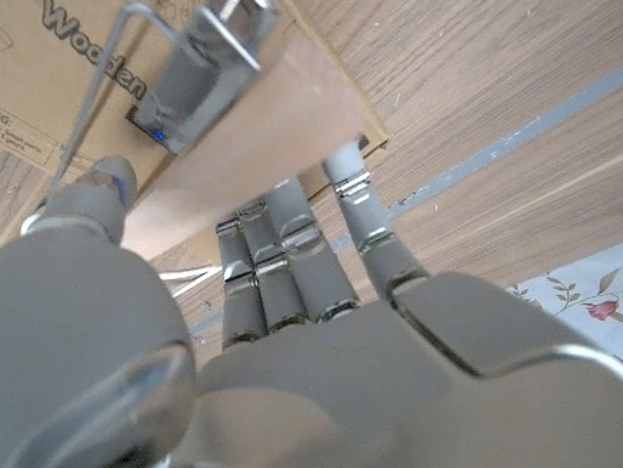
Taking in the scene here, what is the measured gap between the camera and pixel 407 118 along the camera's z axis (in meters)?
0.270

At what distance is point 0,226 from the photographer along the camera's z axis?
23.9 centimetres

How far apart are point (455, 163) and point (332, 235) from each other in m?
0.124

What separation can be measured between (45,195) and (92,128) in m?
0.144

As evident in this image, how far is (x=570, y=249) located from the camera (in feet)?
1.527

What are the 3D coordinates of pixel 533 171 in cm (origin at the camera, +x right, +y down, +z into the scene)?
(20.0, -5.3, 34.6)

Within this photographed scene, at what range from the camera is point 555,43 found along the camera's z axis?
25.7 centimetres

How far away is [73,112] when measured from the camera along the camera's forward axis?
13.5 cm

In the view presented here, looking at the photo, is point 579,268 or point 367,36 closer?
point 367,36

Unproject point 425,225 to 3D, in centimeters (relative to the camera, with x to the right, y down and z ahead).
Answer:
(11.6, -0.8, 37.2)

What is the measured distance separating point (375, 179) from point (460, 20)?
11.7cm

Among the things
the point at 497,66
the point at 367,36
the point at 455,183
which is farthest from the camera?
the point at 455,183

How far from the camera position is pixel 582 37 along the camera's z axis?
10.23 inches

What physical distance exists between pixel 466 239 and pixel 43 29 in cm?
41.5

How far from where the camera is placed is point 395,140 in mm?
283

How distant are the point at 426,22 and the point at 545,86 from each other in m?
0.118

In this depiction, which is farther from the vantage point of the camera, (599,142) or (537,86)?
(599,142)

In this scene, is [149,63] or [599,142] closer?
[149,63]

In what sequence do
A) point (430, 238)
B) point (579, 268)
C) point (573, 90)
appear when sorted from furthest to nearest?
point (579, 268), point (430, 238), point (573, 90)

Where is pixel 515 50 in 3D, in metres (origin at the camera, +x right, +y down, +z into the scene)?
(0.134, -0.114, 0.253)

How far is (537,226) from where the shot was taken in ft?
1.365

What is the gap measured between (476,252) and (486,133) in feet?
0.557

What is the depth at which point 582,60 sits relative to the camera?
0.273 meters
